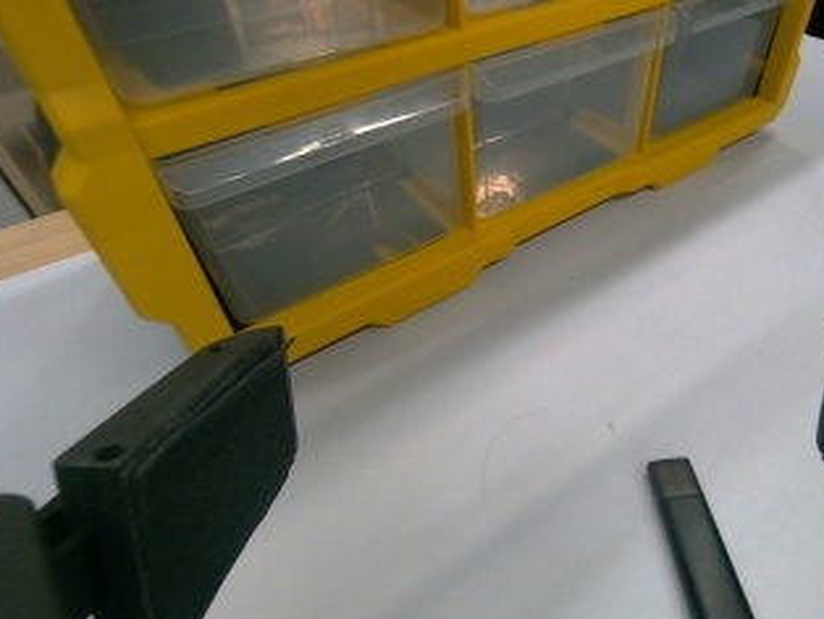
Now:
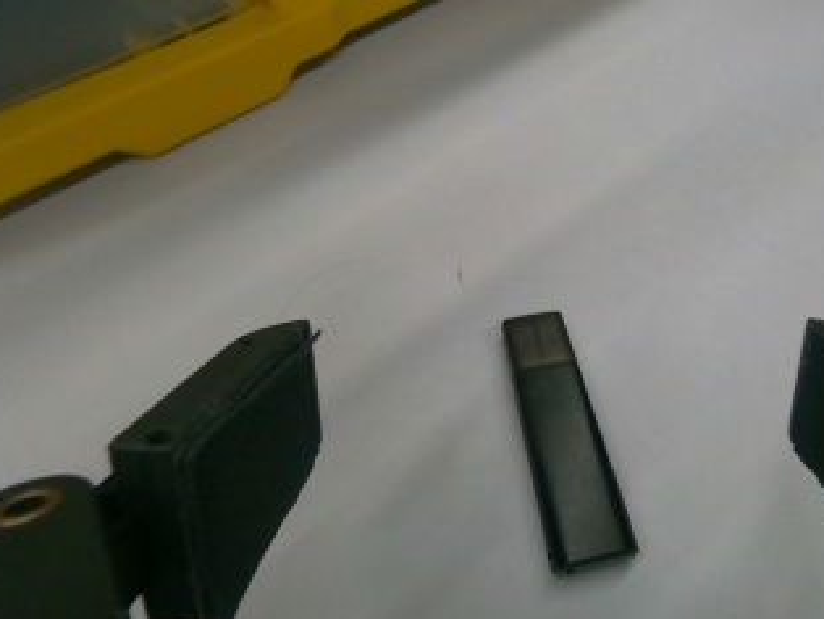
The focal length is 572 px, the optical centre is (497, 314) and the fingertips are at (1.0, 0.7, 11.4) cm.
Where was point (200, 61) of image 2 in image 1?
[429, 268]
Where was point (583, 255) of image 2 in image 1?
[699, 417]
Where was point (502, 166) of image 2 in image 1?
[633, 347]
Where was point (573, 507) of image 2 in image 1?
[712, 595]
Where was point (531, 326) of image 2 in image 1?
[669, 467]
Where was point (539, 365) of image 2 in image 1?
[676, 495]
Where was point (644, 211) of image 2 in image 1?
[741, 385]
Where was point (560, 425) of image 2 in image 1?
[696, 539]
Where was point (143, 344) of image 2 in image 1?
[395, 463]
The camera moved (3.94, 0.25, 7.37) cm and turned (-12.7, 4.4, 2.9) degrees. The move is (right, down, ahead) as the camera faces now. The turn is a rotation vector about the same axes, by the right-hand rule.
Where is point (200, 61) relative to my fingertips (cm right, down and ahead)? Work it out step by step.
In image 1: (429, 268)
Lens distortion: small
Without the rotation = (429, 268) rotated by (12.7, -4.4, -2.9) degrees = (374, 139)
Disparity in x = 374 − 200 = 174 px
Pixels from centre = 374 − 497 = -123 px
Depth = (focal length × move right − pixels from centre × move ahead) / disparity = (572 × 3.94 − (-123) × 7.37) / 174 = (2253.68 − (-906.51)) / 174 = 3160.19 / 174 = 18.2 cm
Right of the camera ≈ -9.6 cm
Down from the camera ≈ -8.2 cm
From the fingertips = (right, down, depth) − fingertips = (-9.6, -8.2, 18.2) − (1.0, 0.7, 11.4) = (-10.6, -8.9, 6.8) cm
Is that point where the fingertips would close? no
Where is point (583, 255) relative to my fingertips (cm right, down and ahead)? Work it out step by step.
In image 1: (699, 417)
Lens distortion: small
Without the rotation = (699, 417) rotated by (12.7, -4.4, -2.9) degrees = (650, 279)
Disparity in x = 650 − 583 = 67 px
Pixels from centre = 650 − 497 = 153 px
Depth = (focal length × move right − pixels from centre × move ahead) / disparity = (572 × 3.94 − 153 × 7.37) / 67 = (2253.68 − 1127.61) / 67 = 1126.07 / 67 = 16.8 cm
Right of the camera = (x − centre x) × depth / focal length = (583 − 497) × 16.8 / 572 = 2.5 cm
Down from the camera = (y − centre y) × depth / focal length = (255 − 314) × 16.8 / 572 = -1.7 cm
From the fingertips = (right, down, depth) − fingertips = (2.5, -1.7, 16.8) − (1.0, 0.7, 11.4) = (1.5, -2.4, 5.4) cm
Is that point where the fingertips would close? no
